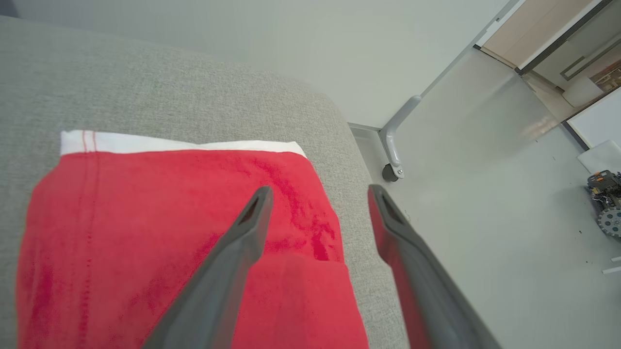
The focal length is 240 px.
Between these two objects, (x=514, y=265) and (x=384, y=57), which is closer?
(x=384, y=57)

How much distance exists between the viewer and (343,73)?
63.8cm

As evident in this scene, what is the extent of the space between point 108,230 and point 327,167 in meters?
0.184

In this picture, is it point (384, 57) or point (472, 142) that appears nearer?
point (384, 57)

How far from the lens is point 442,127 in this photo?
1467 mm

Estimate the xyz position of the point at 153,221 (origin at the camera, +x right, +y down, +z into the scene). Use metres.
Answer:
(-0.081, 0.025, 0.120)

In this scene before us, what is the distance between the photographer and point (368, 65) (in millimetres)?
630

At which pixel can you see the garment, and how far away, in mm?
[170, 232], 121 mm

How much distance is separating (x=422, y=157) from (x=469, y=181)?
344 mm

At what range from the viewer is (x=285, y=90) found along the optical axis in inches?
11.68

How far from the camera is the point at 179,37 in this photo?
1.583 ft

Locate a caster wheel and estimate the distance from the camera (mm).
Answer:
(390, 171), 872 mm

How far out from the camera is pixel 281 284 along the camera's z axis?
0.132 m

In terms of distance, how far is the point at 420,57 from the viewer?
0.632m

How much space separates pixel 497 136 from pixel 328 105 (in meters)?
1.929

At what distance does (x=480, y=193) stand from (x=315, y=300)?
4.697 feet

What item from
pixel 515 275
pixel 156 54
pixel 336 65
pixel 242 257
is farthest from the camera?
pixel 515 275

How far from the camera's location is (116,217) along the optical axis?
0.114m

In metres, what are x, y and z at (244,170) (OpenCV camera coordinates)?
(-0.046, -0.001, 0.166)
